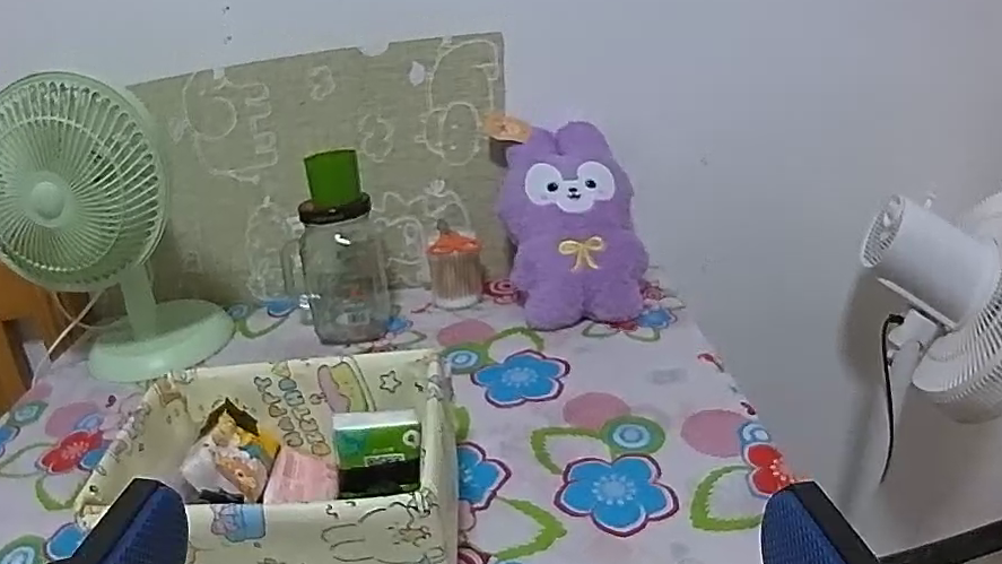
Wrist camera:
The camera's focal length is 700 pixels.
Question: The gripper is over the green fan at (67, 184) and must go to the purple plush. Which way across the image should it move, right or left?
Answer: right

Question: With x increasing rightward in the image, would sorting the list [the white fan at (995, 286), the purple plush] by ascending x leave it unchanged?
Answer: no

